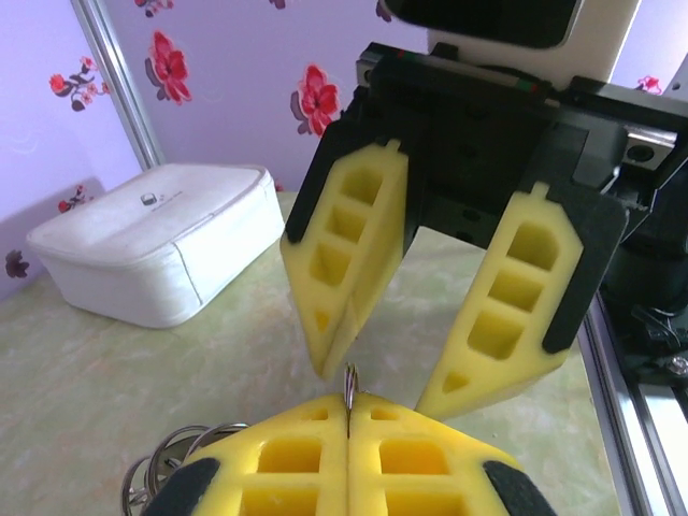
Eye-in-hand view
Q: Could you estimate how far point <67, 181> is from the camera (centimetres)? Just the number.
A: 68.5
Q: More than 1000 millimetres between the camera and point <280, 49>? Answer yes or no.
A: No
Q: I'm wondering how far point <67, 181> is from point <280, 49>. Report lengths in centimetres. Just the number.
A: 40.8
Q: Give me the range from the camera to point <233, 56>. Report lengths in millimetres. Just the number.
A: 698
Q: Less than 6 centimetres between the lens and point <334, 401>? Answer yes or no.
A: No
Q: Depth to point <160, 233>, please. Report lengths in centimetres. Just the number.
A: 45.8
